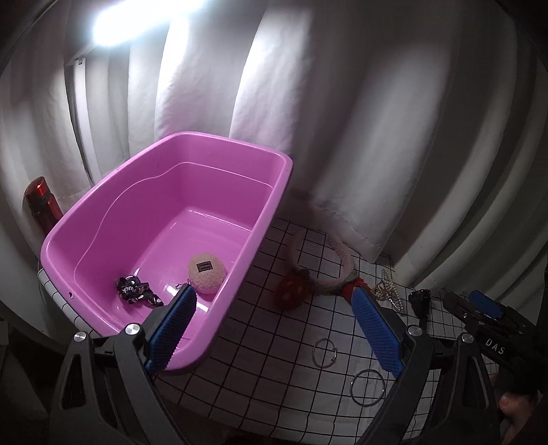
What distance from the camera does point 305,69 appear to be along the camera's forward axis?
24.7cm

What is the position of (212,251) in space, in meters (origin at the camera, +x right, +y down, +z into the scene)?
(-0.126, 0.045, 0.408)

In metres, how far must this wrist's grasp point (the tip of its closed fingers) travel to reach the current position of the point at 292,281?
0.241

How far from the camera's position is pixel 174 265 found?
368 mm

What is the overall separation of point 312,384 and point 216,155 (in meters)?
0.445

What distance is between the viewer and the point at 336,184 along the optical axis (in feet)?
1.428

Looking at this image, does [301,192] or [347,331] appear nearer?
[347,331]

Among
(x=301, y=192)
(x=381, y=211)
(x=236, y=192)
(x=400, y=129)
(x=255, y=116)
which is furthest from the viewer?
(x=301, y=192)

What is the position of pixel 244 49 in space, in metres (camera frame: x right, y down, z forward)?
(-0.059, -0.340, 0.288)

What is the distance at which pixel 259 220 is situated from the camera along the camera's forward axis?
0.229 meters

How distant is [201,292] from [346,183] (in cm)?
35.6

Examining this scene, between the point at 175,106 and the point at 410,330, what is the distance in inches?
17.09

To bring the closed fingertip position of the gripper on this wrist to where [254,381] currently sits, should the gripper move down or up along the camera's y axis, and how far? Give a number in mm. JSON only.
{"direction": "down", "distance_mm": 198}

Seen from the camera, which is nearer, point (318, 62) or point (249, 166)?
point (318, 62)

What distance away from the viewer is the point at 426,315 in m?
0.358

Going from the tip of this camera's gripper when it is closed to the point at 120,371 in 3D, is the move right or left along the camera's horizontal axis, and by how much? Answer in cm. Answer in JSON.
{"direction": "left", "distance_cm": 5.1}

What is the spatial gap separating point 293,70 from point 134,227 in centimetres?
37.2

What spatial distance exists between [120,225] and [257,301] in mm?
276

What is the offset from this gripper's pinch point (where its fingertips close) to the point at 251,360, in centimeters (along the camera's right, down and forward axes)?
(-3.7, 17.2, 15.3)

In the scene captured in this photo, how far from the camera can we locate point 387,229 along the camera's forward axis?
379 millimetres

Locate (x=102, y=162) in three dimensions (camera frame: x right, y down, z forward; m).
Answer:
(-0.449, -0.174, 0.390)

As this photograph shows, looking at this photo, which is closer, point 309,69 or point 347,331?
point 309,69

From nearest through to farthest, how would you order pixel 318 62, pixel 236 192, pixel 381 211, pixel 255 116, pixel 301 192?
1. pixel 318 62
2. pixel 255 116
3. pixel 381 211
4. pixel 236 192
5. pixel 301 192

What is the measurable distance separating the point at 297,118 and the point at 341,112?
102mm

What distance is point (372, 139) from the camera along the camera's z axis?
339 millimetres

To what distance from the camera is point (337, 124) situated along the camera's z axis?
359 mm

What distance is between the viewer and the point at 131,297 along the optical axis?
282 millimetres
